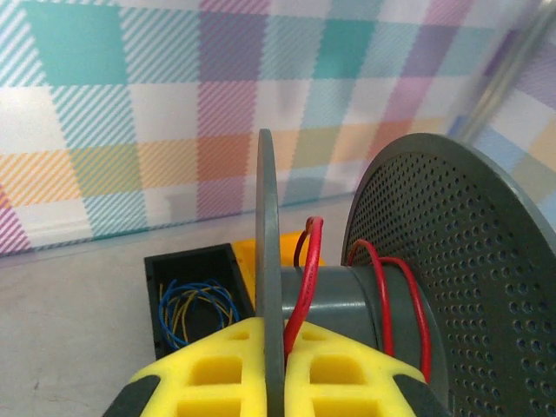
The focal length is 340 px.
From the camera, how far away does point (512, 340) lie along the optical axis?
8.9 centimetres

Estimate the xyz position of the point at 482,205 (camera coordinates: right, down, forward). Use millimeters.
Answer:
(63, -1, 102)

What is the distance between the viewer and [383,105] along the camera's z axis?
62.3cm

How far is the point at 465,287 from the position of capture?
0.350 ft

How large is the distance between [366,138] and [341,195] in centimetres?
14.5

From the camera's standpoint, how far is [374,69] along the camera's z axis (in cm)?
55.9

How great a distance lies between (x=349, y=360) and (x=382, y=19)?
549 mm

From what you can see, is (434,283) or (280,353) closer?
(280,353)

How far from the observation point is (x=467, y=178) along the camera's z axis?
10.8cm

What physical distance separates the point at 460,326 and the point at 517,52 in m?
0.743

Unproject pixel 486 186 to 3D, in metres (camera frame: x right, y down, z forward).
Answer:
(0.063, -0.007, 0.100)

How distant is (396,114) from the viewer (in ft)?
2.147

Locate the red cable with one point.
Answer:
(306, 270)

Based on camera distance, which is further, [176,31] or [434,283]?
[176,31]

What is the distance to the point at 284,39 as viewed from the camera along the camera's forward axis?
1.518ft

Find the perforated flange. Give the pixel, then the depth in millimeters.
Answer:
[469,261], 105 millimeters

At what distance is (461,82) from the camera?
665 mm

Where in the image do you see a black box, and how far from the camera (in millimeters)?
(186, 300), 493 millimeters

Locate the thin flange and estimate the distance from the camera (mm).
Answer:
[268,226], 79 mm

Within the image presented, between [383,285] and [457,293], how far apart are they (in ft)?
0.091

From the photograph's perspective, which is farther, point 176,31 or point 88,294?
point 88,294
